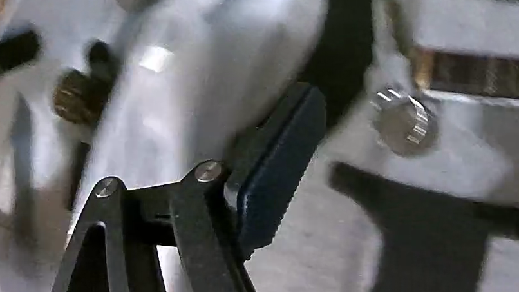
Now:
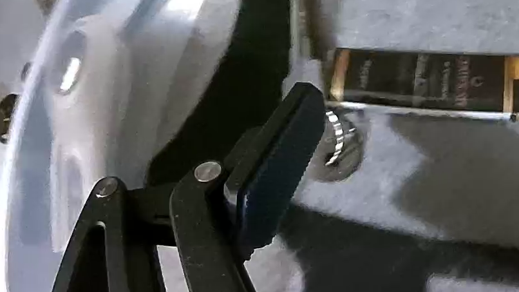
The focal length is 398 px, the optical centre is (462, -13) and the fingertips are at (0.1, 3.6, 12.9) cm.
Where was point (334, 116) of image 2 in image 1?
[416, 101]
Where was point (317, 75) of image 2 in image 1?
[402, 68]
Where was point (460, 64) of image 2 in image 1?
out of view
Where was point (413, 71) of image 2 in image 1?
[485, 68]
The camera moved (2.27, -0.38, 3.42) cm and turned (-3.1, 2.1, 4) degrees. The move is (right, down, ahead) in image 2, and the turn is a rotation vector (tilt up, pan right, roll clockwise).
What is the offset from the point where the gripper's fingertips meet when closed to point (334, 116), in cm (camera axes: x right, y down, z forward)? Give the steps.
In image 1: (416, 101)
Lens distortion: too large to triangulate
Depth ≈ 13.3 cm
Right of the camera ≈ -4.6 cm
Down from the camera ≈ 4.7 cm
Offset = (right, down, depth) - fingertips = (-4.6, 4.7, 13.3) - (0.1, 3.6, 12.9) = (-4.7, 1.1, 0.4) cm
Is that point where the fingertips would close? maybe
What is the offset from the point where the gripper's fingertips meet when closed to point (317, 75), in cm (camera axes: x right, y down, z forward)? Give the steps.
In image 1: (402, 68)
Lens distortion: too large to triangulate
Depth ≈ 13.5 cm
Right of the camera ≈ -5.3 cm
Down from the camera ≈ 3.2 cm
Offset = (right, down, depth) - fingertips = (-5.3, 3.2, 13.5) - (0.1, 3.6, 12.9) = (-5.4, -0.4, 0.6) cm
Is that point where the fingertips would close? no
